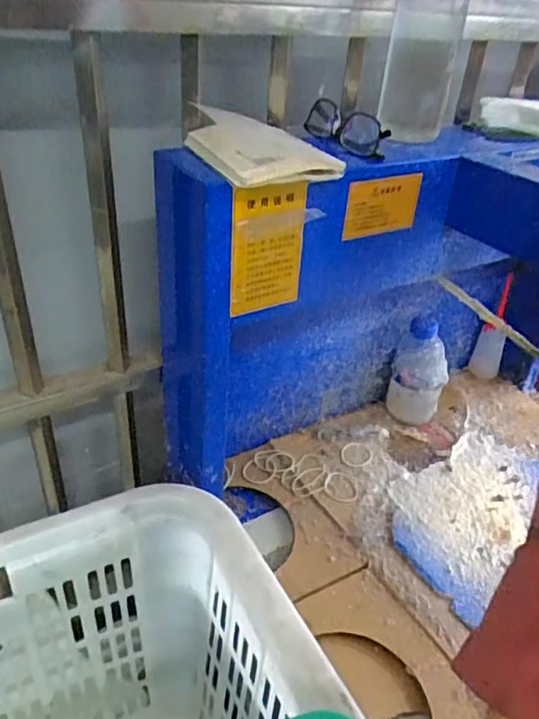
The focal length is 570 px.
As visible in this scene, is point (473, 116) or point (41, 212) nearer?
point (41, 212)

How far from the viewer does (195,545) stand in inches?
25.62

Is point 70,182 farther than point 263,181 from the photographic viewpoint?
Yes

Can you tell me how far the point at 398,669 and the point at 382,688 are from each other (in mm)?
28

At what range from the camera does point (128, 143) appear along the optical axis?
0.680 m

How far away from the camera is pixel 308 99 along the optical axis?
79.8cm

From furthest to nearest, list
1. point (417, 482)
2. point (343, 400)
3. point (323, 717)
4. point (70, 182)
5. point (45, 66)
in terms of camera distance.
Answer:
point (343, 400), point (417, 482), point (70, 182), point (45, 66), point (323, 717)

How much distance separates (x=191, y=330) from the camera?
68.2 centimetres

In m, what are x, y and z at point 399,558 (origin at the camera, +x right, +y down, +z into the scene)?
(0.162, 0.249, 0.713)

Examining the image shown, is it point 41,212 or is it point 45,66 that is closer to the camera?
point 45,66

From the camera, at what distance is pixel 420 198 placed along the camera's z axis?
2.065 ft

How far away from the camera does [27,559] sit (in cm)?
58.4

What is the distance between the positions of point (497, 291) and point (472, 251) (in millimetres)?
309

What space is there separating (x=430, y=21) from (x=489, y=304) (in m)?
0.511

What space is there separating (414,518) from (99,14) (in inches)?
26.18

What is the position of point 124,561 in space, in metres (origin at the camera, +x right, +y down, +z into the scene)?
(-0.165, 0.231, 0.653)

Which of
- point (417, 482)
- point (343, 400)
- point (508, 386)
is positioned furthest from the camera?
point (508, 386)

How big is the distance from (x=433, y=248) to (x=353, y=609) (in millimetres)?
431

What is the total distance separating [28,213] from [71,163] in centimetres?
8.6

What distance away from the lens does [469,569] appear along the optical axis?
706mm

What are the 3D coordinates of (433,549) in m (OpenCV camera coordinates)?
(0.208, 0.240, 0.722)

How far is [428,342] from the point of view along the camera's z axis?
2.871 ft

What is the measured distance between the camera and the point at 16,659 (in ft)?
2.148
